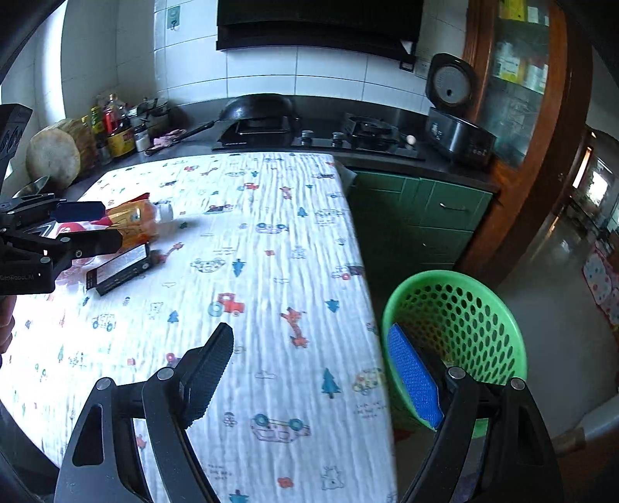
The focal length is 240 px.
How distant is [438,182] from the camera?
723 mm

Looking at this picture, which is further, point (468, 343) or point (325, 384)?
point (468, 343)

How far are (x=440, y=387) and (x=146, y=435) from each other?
0.26 m

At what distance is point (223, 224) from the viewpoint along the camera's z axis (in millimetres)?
378

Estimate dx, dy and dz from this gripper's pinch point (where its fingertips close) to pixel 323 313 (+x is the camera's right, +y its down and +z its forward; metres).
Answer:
(0.017, 0.022, 0.146)

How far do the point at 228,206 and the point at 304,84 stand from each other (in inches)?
34.85

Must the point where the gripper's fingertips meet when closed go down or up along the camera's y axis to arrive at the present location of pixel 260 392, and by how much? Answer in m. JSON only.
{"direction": "down", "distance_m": 0.090}

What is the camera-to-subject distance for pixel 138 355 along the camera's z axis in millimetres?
210

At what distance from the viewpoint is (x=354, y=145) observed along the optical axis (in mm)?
739

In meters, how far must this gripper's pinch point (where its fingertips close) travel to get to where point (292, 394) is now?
0.12

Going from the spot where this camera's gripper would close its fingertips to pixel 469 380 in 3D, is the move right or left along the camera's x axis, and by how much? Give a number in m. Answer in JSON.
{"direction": "right", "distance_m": 0.057}

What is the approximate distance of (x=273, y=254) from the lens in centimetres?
33.7

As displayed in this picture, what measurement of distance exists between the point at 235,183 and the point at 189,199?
0.348ft

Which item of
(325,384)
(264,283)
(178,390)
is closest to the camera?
(178,390)

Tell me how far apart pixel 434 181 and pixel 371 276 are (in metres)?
0.53

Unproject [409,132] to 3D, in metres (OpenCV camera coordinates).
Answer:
(0.511, -0.661, 1.000)

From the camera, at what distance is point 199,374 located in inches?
2.91

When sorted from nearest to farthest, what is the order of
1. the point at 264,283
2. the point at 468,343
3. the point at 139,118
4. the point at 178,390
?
the point at 178,390 → the point at 264,283 → the point at 468,343 → the point at 139,118

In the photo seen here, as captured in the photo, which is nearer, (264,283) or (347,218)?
(264,283)

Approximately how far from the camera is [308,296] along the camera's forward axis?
11.45 inches

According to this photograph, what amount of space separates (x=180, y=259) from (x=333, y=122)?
0.97 metres

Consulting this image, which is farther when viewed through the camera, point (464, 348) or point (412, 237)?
point (412, 237)

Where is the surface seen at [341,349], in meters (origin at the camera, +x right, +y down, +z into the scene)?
(0.035, 0.094, 0.245)

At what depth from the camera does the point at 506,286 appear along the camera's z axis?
1.38m

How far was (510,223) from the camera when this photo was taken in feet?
2.33

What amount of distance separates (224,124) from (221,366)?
3.644ft

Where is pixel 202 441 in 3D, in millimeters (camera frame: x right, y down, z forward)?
(-101, 169, 162)
